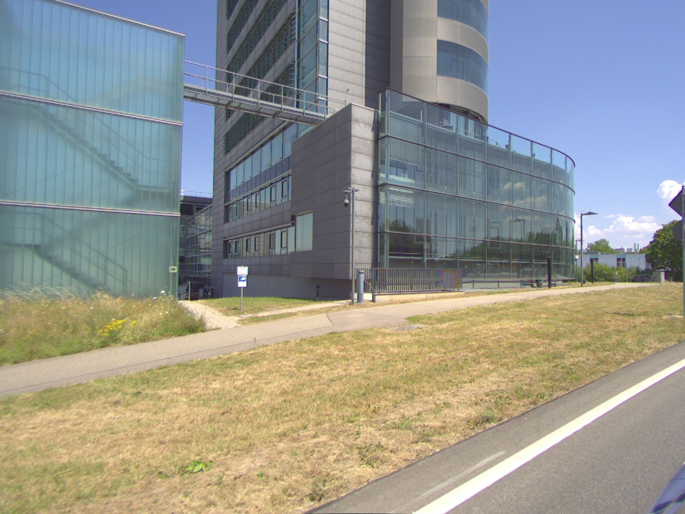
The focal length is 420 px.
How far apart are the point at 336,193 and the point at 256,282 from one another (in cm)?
1681

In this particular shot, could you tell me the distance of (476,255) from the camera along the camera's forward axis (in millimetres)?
24021

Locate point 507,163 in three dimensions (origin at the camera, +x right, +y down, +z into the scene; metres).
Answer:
(10.06, -5.49, 25.51)

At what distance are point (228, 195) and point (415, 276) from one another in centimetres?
2898

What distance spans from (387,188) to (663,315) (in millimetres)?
11623

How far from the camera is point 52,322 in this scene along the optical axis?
11953 mm

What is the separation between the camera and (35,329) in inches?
440

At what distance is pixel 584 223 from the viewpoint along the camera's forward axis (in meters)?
26.3

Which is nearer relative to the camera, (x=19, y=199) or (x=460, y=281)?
(x=19, y=199)

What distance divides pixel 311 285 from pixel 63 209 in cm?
1355

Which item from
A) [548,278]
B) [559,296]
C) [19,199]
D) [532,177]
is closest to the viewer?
[19,199]

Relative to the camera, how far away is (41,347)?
34.0 ft

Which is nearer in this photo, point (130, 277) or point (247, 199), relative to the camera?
point (130, 277)

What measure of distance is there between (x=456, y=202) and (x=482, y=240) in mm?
2601

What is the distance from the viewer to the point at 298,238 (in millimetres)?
24983

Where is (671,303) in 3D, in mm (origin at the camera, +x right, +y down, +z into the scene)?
(11135, 1530, 14048)

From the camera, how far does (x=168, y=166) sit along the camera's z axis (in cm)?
1651

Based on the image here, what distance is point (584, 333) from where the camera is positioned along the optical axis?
8732mm

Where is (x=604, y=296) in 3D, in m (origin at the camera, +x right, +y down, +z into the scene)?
(10.38, 1.49, 16.52)

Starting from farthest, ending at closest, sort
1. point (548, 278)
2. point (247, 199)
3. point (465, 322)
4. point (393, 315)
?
point (247, 199) → point (548, 278) → point (393, 315) → point (465, 322)

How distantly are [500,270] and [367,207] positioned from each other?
10967mm

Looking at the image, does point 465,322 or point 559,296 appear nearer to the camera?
point 465,322

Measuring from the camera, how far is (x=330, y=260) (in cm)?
2074
